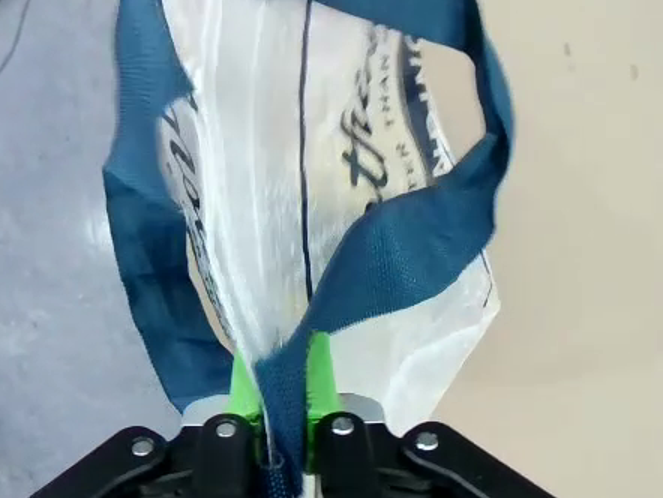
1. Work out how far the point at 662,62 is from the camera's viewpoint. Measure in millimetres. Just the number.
354
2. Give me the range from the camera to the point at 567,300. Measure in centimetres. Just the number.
39.3
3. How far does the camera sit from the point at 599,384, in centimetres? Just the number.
40.2
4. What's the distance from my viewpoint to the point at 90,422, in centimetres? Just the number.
148.0
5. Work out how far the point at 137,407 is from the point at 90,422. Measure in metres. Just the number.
0.185
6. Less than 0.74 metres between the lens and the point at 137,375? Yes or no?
No
